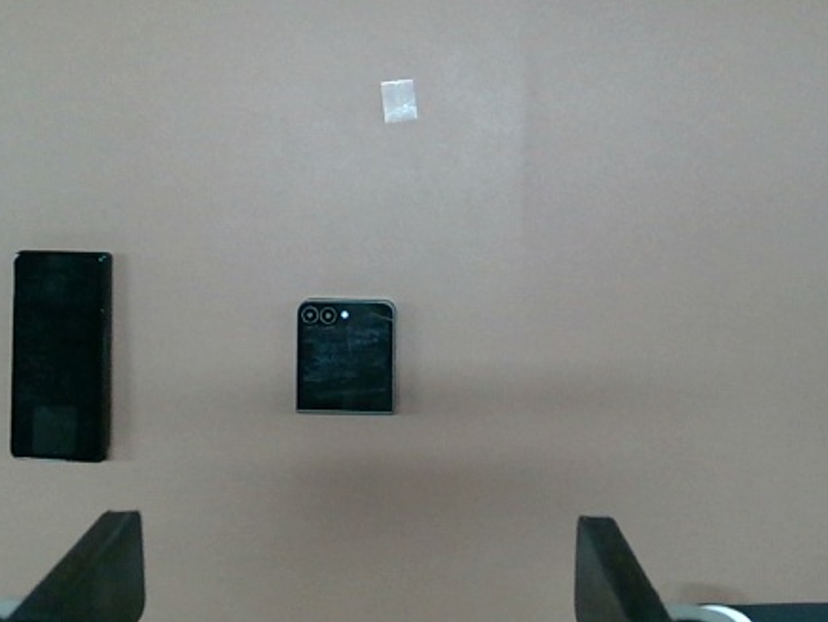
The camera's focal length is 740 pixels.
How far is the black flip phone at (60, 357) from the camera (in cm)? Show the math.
Physical span ≈ 15.5 cm
Endpoints: (59, 457), (63, 253)
Apparent span = sqrt((63 - 59)^2 + (457 - 253)^2) = 204 px
Depth = focal length * physical span / apparent span = 740 * 15.5 / 204 = 56.2 cm
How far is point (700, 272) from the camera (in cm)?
53.7
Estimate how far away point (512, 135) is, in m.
0.537
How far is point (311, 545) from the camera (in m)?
0.555
